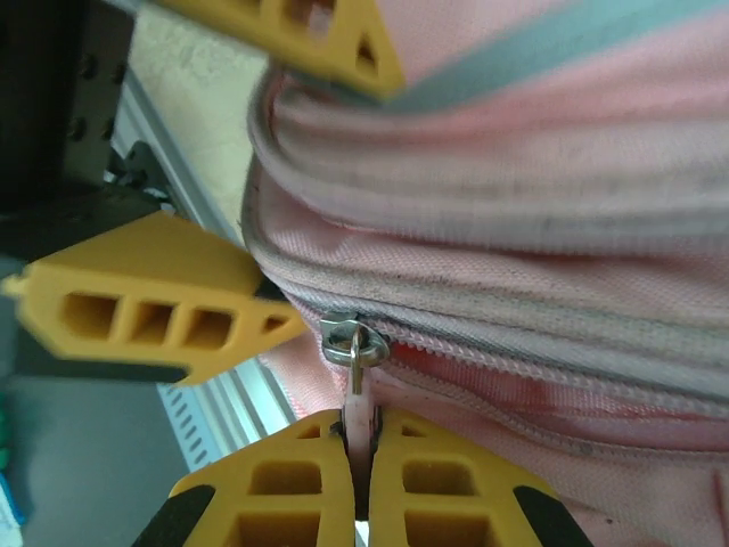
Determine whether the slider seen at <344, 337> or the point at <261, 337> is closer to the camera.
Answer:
the slider seen at <344, 337>
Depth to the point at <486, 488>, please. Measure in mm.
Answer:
approx. 62 millimetres
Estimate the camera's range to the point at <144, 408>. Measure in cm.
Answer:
approx. 40.5 centimetres
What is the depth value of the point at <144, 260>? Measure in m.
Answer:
approx. 0.096 metres
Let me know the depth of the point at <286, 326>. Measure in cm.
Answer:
approx. 10.7 centimetres
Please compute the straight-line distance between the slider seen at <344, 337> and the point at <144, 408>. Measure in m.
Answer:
approx. 0.392 metres
